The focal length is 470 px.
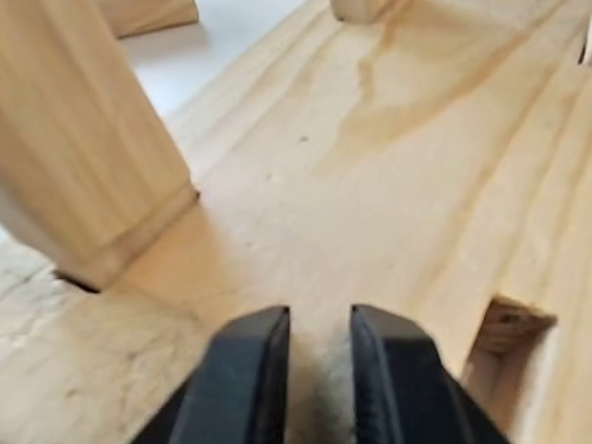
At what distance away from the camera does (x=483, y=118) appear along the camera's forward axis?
0.511 ft

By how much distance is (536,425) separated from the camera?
88 millimetres

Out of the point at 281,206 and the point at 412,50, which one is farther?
the point at 412,50

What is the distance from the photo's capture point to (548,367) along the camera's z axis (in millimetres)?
97

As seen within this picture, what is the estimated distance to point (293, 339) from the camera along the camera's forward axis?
0.099 metres

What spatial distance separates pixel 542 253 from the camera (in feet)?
0.387

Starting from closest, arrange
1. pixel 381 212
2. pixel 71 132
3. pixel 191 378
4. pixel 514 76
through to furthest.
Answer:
pixel 191 378 < pixel 71 132 < pixel 381 212 < pixel 514 76

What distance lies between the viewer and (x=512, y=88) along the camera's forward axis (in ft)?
0.547

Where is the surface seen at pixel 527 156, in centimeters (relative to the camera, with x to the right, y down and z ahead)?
(6.7, -1.9, 14.3)

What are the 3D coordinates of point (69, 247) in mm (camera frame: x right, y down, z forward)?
(-48, 6, 103)

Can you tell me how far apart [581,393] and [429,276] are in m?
0.040

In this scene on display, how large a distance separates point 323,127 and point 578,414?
105 mm

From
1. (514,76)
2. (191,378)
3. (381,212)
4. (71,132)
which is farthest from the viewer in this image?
(514,76)

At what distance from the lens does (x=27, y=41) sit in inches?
3.58

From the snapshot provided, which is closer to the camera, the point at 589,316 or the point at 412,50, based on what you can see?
the point at 589,316

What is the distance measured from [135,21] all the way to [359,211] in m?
0.174

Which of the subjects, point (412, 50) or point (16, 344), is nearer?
point (16, 344)

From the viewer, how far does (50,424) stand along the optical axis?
89mm

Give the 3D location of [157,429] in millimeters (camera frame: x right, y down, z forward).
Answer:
(-19, 28, 62)

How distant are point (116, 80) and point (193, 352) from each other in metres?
0.058

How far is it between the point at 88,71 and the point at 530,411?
0.110 meters

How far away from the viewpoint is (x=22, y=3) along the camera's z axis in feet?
0.293

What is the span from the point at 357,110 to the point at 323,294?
0.073 metres
